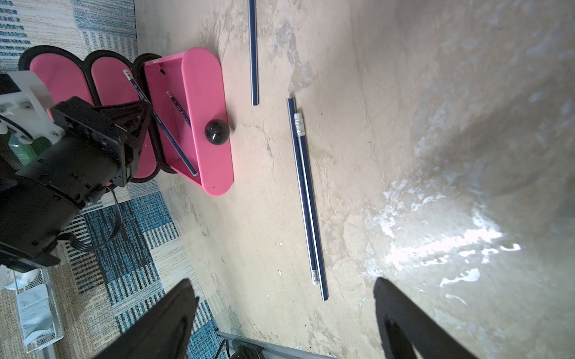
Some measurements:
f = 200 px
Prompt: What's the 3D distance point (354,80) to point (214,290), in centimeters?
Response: 65.4 centimeters

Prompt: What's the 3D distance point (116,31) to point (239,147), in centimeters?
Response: 51.4 centimeters

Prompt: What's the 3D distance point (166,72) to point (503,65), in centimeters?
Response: 43.8 centimeters

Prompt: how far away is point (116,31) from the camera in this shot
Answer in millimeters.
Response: 499 millimeters

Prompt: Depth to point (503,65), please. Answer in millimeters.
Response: 93 millimeters

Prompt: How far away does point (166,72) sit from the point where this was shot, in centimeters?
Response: 36.8 centimeters

